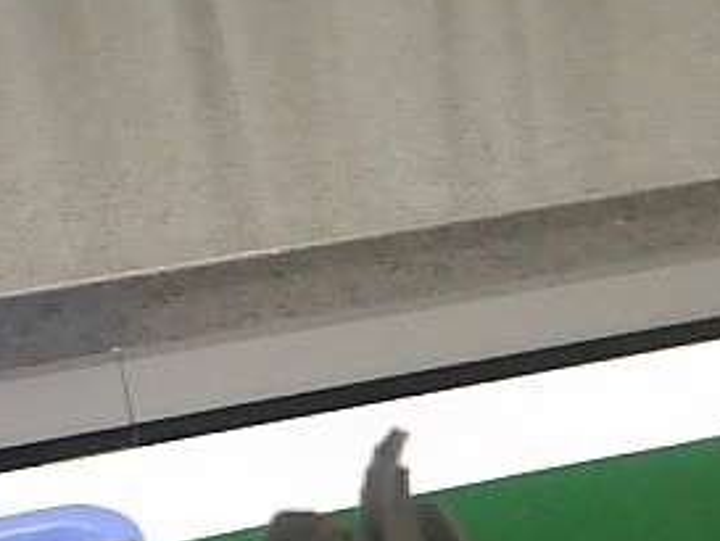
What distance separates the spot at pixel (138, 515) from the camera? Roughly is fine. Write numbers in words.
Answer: Fifty-nine centimetres.
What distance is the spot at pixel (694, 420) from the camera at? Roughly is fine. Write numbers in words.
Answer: Sixty-one centimetres.
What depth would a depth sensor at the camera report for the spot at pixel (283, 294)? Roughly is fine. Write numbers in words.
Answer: Sixty-two centimetres.
